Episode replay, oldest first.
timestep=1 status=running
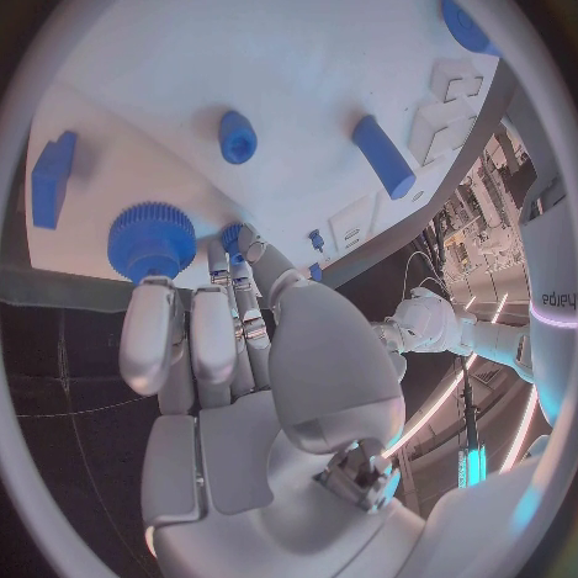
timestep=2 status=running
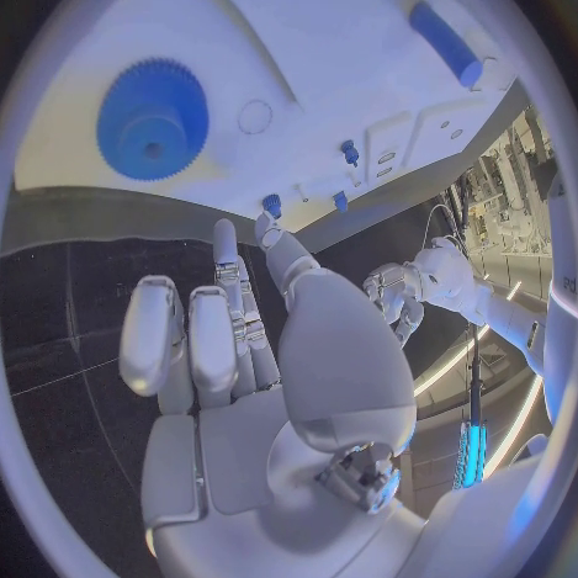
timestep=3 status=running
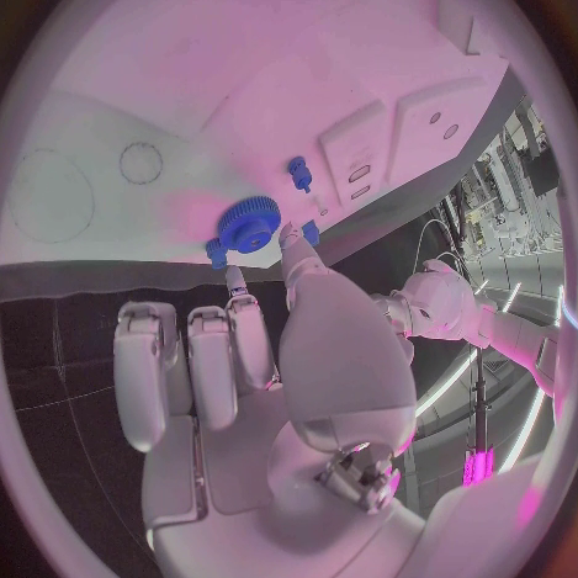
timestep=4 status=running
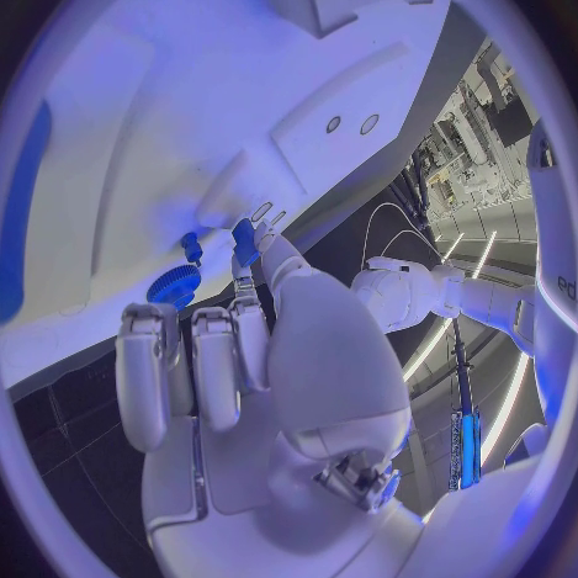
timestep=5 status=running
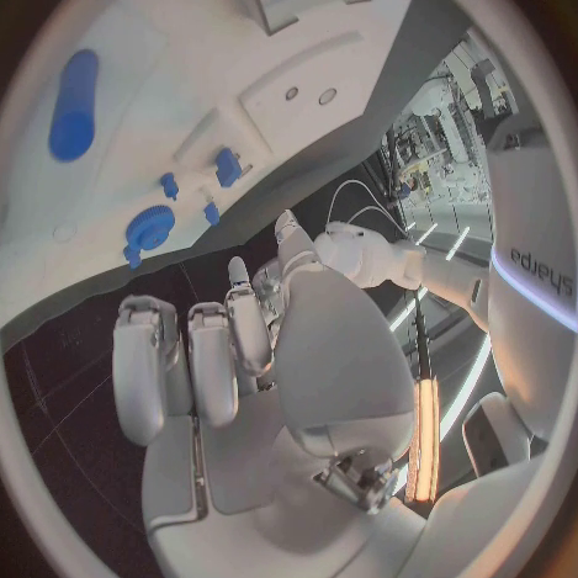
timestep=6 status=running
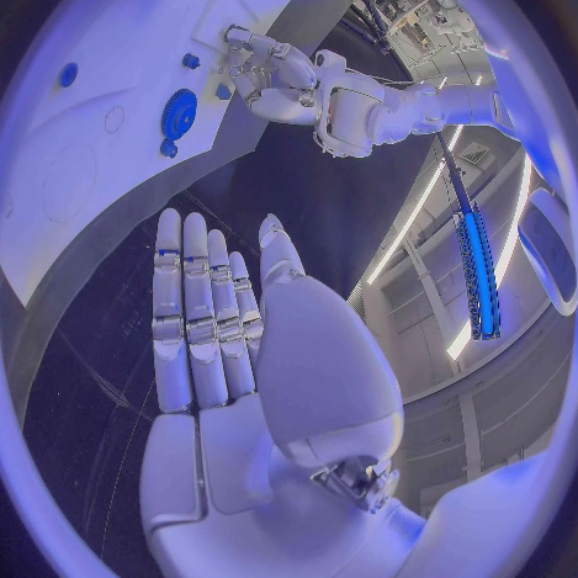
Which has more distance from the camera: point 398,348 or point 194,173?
point 398,348

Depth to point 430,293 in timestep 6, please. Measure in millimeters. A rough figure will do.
1827 mm

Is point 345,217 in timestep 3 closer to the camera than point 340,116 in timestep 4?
nope

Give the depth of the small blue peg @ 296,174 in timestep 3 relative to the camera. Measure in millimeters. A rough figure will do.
110 mm

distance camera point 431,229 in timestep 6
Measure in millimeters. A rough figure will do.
2278 mm

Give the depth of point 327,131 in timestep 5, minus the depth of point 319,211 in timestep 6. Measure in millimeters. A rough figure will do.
-891 mm

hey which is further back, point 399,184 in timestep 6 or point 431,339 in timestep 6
point 431,339 in timestep 6

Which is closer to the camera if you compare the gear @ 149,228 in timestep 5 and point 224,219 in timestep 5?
the gear @ 149,228 in timestep 5

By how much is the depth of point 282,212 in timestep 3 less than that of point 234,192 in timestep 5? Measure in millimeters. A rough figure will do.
78 mm

